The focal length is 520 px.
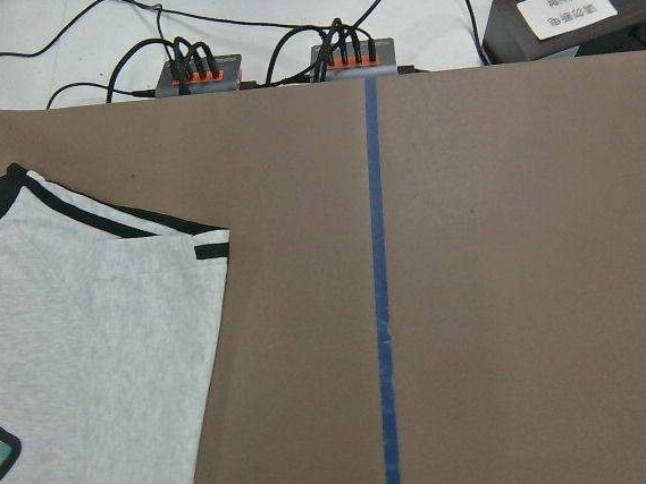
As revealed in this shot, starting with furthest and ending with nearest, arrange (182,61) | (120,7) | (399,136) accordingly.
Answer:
(120,7) > (182,61) > (399,136)

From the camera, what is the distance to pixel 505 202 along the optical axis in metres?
0.419

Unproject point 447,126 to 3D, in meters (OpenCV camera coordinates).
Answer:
(0.106, -0.098, 0.446)

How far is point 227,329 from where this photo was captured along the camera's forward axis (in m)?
0.415

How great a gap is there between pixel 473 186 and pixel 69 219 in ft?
1.145

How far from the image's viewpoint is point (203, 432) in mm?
391

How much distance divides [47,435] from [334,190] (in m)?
0.296

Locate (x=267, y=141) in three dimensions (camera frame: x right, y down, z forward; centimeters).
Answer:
(-4.9, -9.0, 46.4)

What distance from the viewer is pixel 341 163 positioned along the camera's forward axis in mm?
448

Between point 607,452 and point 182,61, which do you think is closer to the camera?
point 607,452

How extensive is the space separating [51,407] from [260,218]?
0.222 metres

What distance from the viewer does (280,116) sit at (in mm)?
470

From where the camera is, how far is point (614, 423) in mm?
360

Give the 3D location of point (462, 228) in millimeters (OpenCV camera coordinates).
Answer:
(110, -11, 416)

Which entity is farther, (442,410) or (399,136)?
(399,136)

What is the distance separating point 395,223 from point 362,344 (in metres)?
0.100

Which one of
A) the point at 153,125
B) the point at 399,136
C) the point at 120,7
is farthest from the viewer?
the point at 120,7

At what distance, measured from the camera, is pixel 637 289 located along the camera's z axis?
1.266 ft

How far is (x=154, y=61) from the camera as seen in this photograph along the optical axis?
25.08 inches

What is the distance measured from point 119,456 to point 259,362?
4.88 inches

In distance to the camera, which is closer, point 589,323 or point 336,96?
point 589,323

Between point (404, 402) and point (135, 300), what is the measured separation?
22.9 cm

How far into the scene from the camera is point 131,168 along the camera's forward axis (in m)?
0.473
